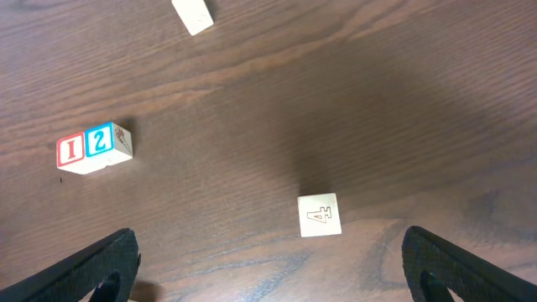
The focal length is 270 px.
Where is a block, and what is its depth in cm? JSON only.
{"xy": [317, 205], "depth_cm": 20.6}
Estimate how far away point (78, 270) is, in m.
0.071
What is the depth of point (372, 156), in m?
0.241
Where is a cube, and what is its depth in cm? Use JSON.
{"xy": [94, 149], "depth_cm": 25.4}
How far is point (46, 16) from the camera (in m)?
0.366
